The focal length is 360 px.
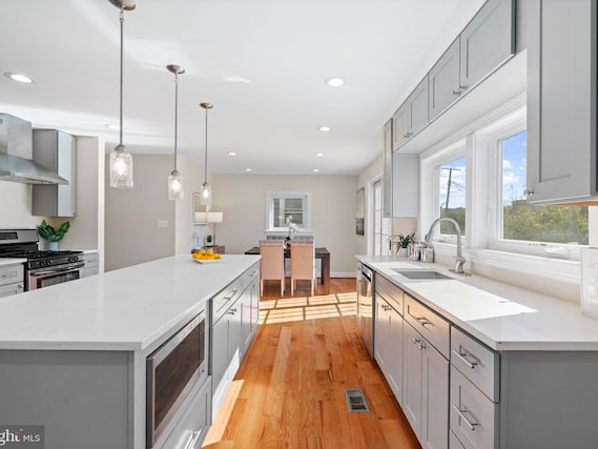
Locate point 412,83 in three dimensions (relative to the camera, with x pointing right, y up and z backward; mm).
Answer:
(884, 1096, -2742)

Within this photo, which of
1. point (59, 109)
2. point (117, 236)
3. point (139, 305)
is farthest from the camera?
point (117, 236)

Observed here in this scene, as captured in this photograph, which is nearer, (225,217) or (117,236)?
(117,236)

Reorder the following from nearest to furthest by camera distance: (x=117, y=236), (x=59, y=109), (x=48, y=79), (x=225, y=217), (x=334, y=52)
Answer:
(x=334, y=52), (x=48, y=79), (x=59, y=109), (x=117, y=236), (x=225, y=217)

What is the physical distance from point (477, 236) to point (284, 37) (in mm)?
1881

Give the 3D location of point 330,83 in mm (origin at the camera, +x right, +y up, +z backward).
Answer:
(252, 1119, -2817)

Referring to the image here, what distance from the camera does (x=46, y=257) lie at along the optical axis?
381 centimetres

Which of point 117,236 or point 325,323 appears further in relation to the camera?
point 117,236

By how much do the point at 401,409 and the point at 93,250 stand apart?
435cm

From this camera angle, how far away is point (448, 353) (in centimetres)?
143

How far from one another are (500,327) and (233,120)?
3420mm

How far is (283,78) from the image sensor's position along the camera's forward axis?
9.01ft

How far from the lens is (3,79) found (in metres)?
2.89

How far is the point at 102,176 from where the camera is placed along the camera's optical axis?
4962 millimetres

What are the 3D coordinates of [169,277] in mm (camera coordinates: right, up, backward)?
(-848, -345, -2357)

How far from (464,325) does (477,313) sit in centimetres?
14

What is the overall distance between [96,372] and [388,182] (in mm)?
3233

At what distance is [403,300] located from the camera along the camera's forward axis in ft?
6.85

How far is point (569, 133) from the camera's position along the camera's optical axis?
1149 mm

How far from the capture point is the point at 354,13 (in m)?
1.87

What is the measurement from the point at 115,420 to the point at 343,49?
7.37ft

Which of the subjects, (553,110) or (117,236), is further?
(117,236)

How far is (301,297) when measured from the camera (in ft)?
19.3
